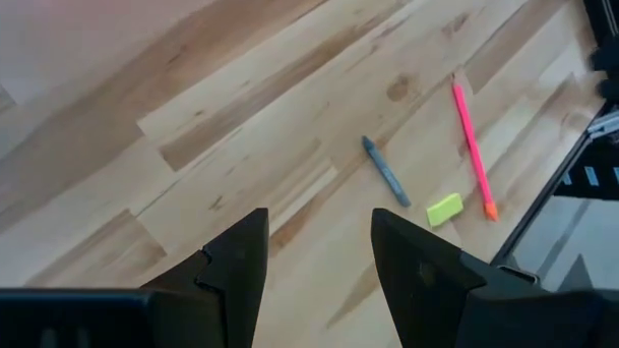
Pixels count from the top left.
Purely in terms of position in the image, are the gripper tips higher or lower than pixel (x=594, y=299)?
In the image, the gripper tips appear higher than pixel (x=594, y=299).
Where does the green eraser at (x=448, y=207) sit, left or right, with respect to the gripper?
Right!
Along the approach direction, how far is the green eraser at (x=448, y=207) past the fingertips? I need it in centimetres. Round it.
Around 23 centimetres forward.
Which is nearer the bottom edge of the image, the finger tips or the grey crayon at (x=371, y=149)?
The finger tips are closer to the bottom edge than the grey crayon at (x=371, y=149).
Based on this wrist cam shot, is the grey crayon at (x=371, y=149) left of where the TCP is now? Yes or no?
no
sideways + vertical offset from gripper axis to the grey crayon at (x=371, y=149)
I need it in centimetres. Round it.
It's 6 centimetres right and 4 centimetres down.
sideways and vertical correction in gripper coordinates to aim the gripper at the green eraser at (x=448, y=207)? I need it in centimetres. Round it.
You'd move 16 centimetres right and 11 centimetres down.
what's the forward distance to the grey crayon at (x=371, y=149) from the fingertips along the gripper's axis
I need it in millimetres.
I'd say 206 millimetres.
